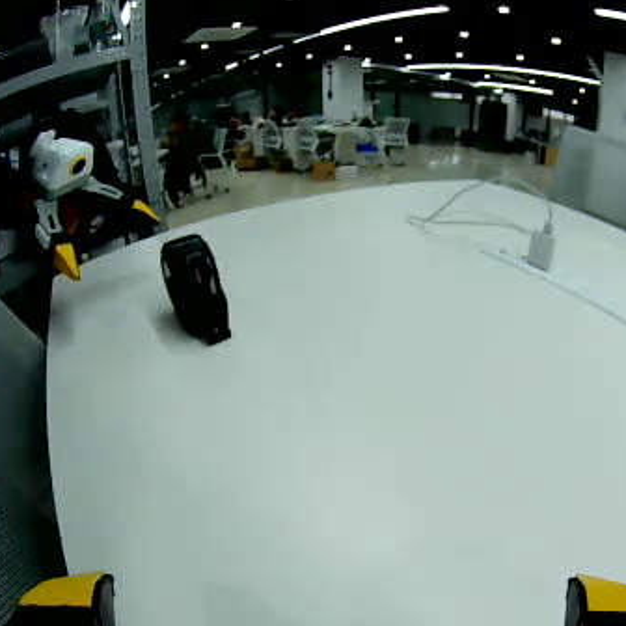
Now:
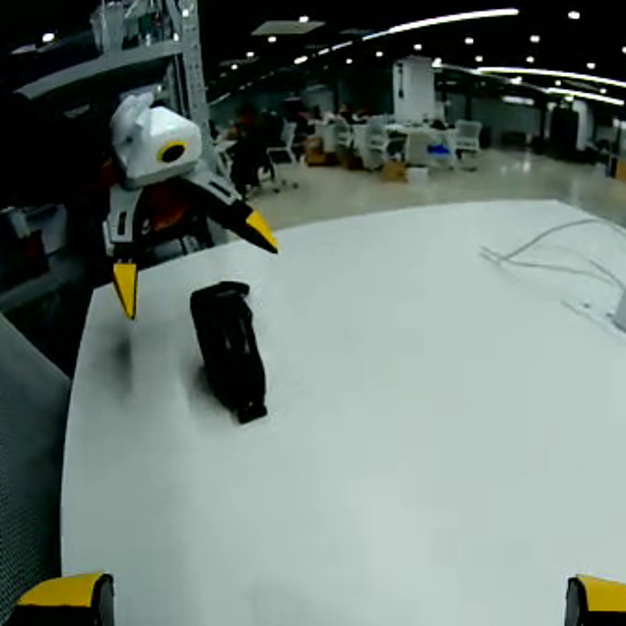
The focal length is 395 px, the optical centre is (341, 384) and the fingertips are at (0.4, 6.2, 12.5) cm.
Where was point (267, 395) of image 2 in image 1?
[230, 324]
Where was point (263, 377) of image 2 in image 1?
[226, 309]
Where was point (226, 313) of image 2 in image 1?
[195, 254]
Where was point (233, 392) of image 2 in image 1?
[200, 322]
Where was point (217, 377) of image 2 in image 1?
[184, 311]
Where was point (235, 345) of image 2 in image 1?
[204, 279]
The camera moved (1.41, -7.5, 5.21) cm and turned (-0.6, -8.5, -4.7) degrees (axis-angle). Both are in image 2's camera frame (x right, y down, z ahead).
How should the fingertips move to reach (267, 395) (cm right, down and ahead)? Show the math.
In image 1: (230, 324)
Lens distortion: small
Corrected for the turn = (230, 324) rotated by (0.6, 8.5, 4.7) degrees = (296, 315)
Shift in y = 315 - 395 = -80 px
Pixels from centre = 315 - 384 = -69 px
Depth = (focal length × move down - pixels from centre × move ahead) / shift = (395 × (-7.5) - (-69) × 5.21) / (-80) = (-2962.5 - (-359.49)) / (-80) = -2603.01 / (-80) = 32.5 cm
Right of the camera = (x - centre x) × depth / focal length = (267 - 341) × 32.5 / 395 = -6.1 cm
Down from the camera = (y - centre y) × depth / focal length = (395 - 384) × 32.5 / 395 = 0.9 cm
Offset = (right, down, depth) - fingertips = (-6.1, 0.9, 32.5) - (0.4, 6.2, 12.5) = (-6.5, -5.3, 20.0) cm
Between the fingers? no
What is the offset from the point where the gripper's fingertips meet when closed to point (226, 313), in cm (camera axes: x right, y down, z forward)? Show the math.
In image 1: (195, 254)
Lens distortion: too large to triangulate
Estimated depth ≈ 29.4 cm
Right of the camera ≈ -8.9 cm
Down from the camera ≈ -5.5 cm
Offset = (right, down, depth) - fingertips = (-8.9, -5.5, 29.4) - (0.4, 6.2, 12.5) = (-9.3, -11.7, 16.9) cm
Between the fingers? no
